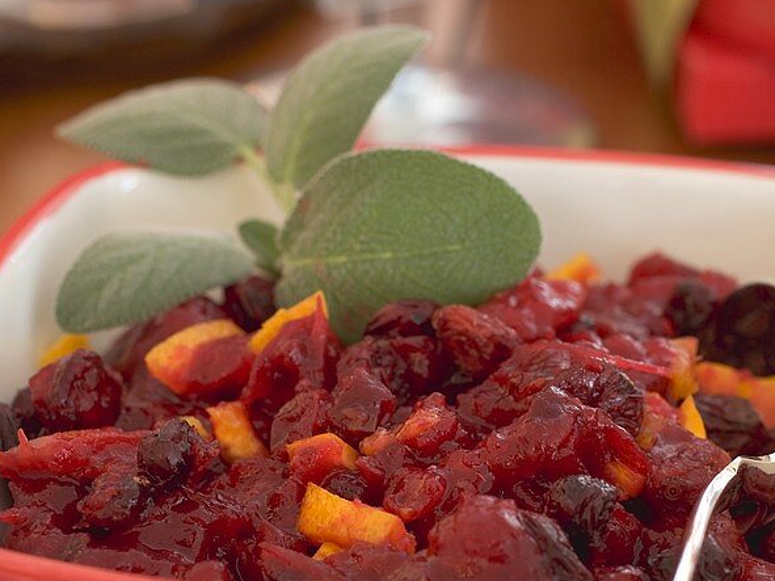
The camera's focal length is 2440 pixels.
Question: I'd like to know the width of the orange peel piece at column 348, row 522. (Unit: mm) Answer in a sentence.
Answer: The width of the orange peel piece at column 348, row 522 is 10 millimeters.

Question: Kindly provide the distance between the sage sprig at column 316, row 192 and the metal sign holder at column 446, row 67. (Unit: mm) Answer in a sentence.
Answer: Taking depth into account, the sage sprig at column 316, row 192 and the metal sign holder at column 446, row 67 are 323 millimeters apart.

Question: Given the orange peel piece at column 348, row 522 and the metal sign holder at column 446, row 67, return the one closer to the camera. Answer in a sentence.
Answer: When the orange peel piece at column 348, row 522 and the metal sign holder at column 446, row 67 are compared by distance to the camera, the closer is the orange peel piece.

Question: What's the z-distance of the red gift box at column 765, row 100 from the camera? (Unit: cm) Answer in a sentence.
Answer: The camera sees the red gift box at column 765, row 100 at a depth of 76.6 centimeters.

